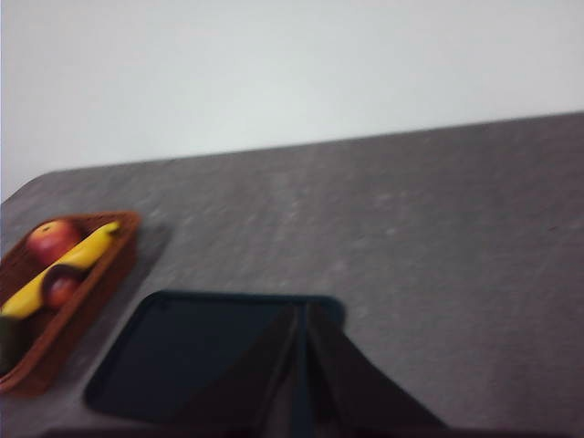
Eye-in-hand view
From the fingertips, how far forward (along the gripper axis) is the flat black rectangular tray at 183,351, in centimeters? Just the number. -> 27.1
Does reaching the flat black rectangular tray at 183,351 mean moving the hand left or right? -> left
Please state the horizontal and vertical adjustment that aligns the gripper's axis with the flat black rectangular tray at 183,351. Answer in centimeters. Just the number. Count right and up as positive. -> (-12.9, -23.4)
